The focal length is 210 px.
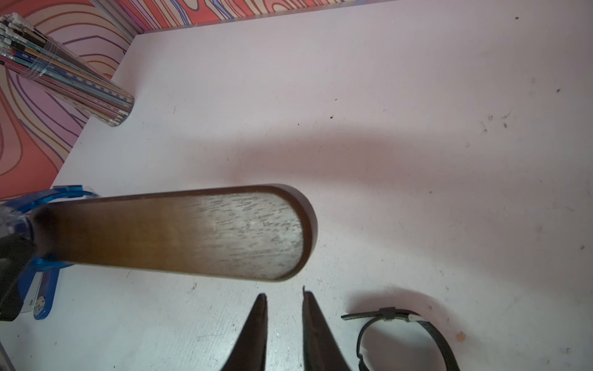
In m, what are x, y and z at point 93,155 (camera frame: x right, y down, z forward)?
(-0.445, -0.064, 0.479)

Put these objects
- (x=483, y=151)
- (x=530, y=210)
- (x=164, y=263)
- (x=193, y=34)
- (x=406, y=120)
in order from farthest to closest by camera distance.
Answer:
(x=193, y=34) → (x=406, y=120) → (x=483, y=151) → (x=530, y=210) → (x=164, y=263)

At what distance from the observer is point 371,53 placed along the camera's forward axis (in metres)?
0.300

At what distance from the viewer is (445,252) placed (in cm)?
19.9

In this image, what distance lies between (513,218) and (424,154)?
9.1cm

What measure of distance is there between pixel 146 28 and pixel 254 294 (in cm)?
74.6

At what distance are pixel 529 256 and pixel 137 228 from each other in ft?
1.012

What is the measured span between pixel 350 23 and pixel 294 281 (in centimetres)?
37.0

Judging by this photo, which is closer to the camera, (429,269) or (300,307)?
(429,269)

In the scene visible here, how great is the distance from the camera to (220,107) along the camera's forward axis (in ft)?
1.237

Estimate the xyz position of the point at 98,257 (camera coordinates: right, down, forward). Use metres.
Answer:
(-0.133, 0.048, 0.147)

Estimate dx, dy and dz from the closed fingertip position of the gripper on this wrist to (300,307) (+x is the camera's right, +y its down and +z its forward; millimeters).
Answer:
(14, 75, 133)

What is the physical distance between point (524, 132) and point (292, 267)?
0.897 ft

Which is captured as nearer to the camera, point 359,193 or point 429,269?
point 429,269

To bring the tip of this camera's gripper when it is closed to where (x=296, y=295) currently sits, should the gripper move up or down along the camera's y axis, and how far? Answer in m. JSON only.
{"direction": "down", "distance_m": 0.065}

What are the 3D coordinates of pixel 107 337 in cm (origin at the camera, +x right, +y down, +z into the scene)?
(-26.3, 20.9, 30.5)

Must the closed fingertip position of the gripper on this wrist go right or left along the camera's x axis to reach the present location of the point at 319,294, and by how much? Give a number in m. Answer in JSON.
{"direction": "right", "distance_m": 0.036}

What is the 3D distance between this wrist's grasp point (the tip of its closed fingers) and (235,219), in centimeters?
4.5

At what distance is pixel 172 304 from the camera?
11.21 inches

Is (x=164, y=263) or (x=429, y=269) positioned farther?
(x=429, y=269)

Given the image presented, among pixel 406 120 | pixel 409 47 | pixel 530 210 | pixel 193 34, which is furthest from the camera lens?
pixel 193 34

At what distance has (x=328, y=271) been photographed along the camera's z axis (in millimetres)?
230

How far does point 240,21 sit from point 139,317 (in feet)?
1.746

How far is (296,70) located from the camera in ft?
1.115

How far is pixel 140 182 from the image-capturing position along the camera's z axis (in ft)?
1.278

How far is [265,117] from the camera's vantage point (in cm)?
33.3

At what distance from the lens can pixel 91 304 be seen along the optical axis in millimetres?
337
